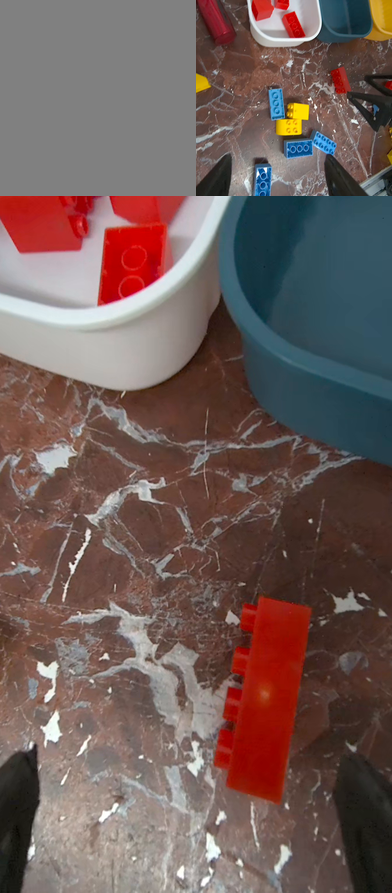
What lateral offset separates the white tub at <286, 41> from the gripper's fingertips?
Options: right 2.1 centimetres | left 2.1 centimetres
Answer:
right 2.1 centimetres
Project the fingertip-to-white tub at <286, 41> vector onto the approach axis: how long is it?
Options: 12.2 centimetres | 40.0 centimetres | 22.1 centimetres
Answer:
22.1 centimetres
